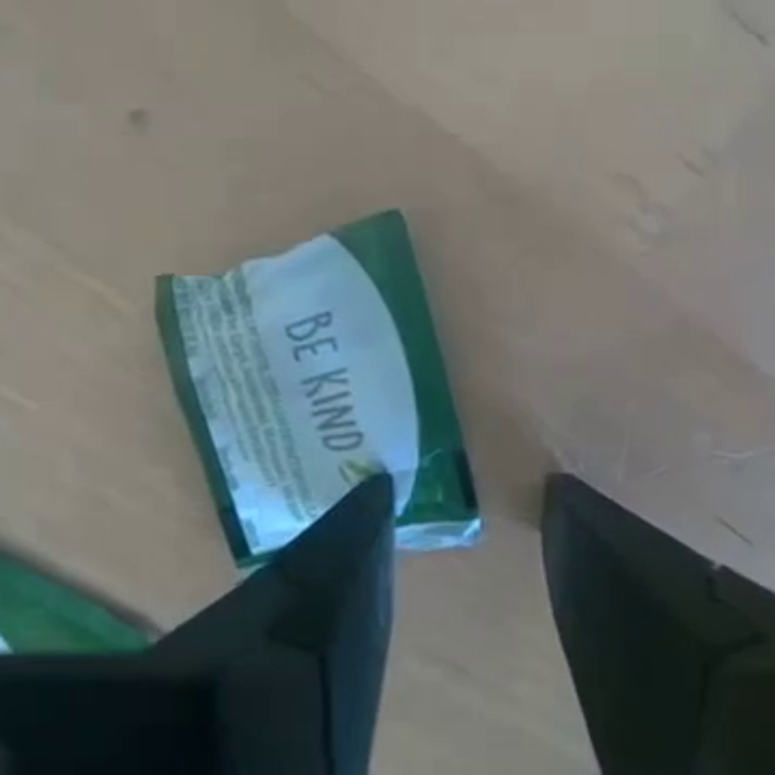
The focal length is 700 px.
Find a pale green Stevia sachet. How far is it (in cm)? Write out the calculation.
Pixel: (298, 334)
Edge pixels: (194, 438), (444, 374)
Apparent span = √((444 − 194)² + (438 − 374)²) = 258 px
True span ≈ 3.9 cm
Depth = focal length × true span ÷ apparent span = 700 × 3.9 ÷ 258 = 10.6 cm
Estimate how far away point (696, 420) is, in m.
0.103
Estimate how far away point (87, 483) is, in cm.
11.6
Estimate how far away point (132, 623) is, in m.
0.120
